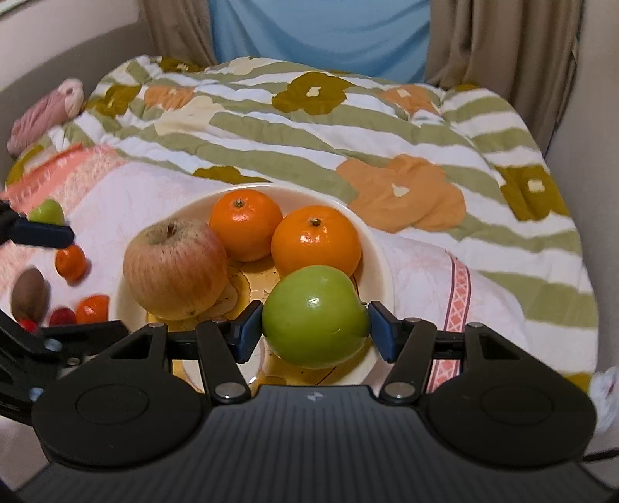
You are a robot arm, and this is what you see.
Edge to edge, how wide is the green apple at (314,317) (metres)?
About 0.044 metres.
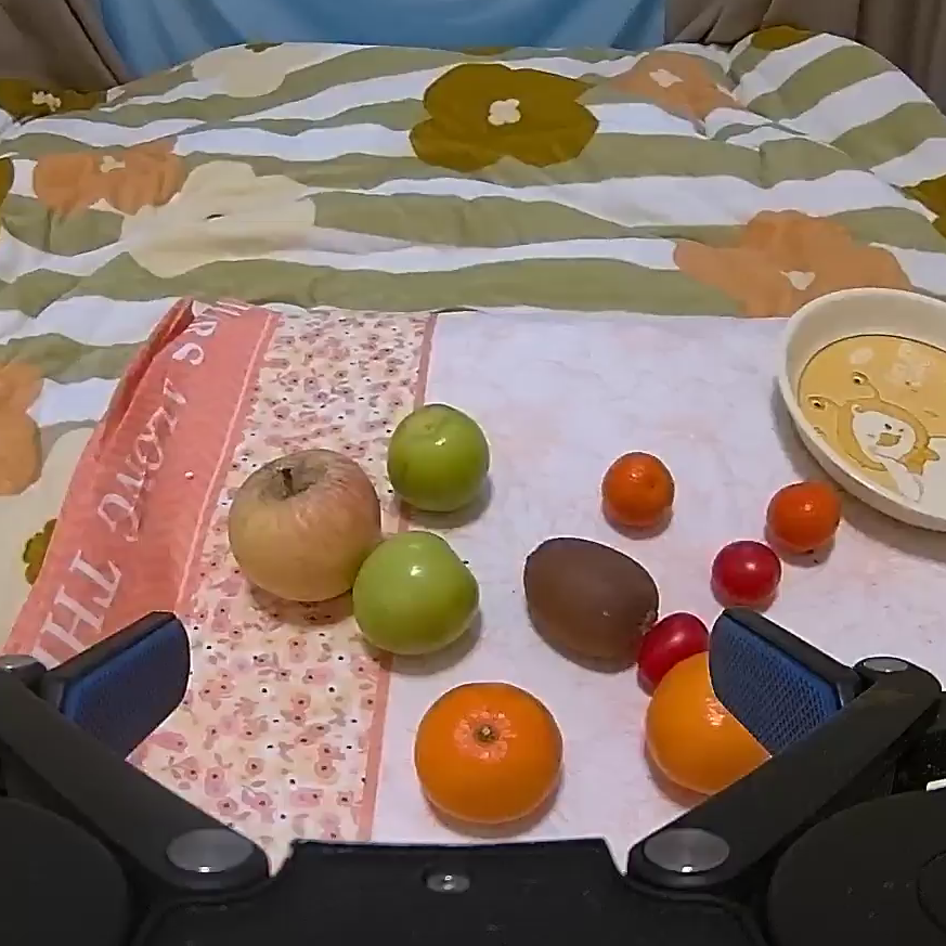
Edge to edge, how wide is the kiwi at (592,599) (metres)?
About 0.062 metres.
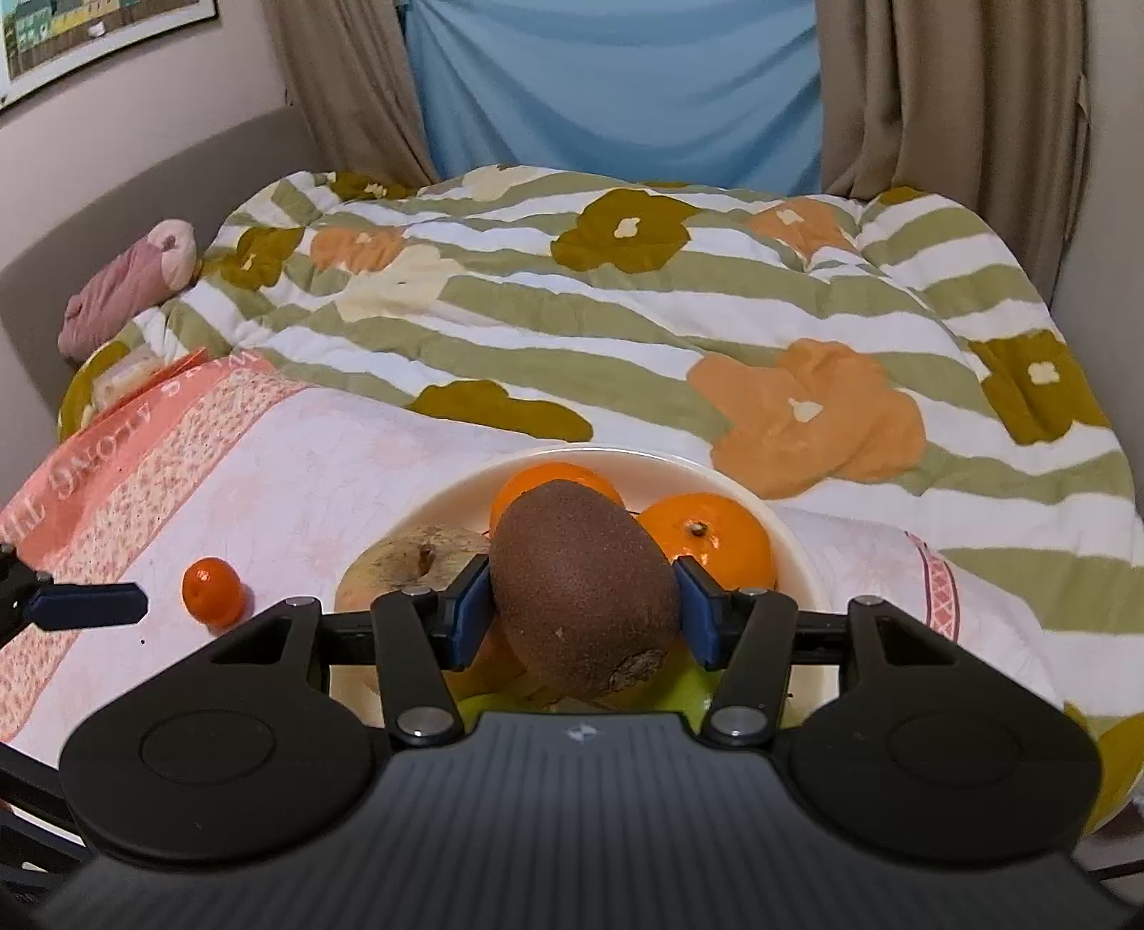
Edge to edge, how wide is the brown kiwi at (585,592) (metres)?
About 0.043 metres.
